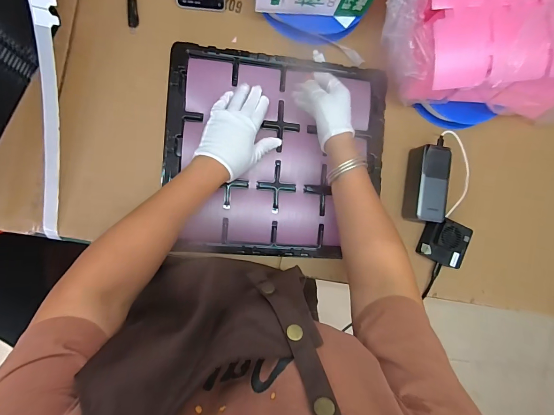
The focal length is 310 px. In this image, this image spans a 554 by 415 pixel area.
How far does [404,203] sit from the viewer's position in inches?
21.98

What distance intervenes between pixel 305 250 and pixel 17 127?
0.477 meters

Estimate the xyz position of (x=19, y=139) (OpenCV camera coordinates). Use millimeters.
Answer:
(-380, -101, 455)

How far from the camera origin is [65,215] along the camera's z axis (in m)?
0.466

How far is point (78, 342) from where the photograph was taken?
0.284m

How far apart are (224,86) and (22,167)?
331 millimetres

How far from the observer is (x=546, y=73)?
427 millimetres

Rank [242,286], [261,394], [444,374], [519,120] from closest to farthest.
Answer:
[261,394] < [444,374] < [242,286] < [519,120]

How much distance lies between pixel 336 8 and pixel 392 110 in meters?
0.193

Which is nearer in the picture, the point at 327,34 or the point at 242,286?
the point at 242,286

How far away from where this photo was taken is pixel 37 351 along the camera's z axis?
0.268 metres

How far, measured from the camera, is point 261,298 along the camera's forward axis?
352mm

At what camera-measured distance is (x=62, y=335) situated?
28.2 cm

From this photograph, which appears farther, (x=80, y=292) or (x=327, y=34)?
(x=327, y=34)

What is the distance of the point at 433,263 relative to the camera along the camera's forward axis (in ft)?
1.823

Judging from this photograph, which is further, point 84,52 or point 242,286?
point 84,52

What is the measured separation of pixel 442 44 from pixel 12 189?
65.2cm

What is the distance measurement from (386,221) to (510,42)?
288 millimetres

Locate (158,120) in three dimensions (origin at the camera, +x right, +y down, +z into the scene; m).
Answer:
(-0.190, -0.140, 0.494)

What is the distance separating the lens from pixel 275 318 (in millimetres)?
321

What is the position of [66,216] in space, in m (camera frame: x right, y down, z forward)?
(-0.319, 0.013, 0.466)

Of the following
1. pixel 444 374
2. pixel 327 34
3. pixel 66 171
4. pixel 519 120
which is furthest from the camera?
pixel 519 120

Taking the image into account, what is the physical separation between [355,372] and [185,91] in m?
0.462
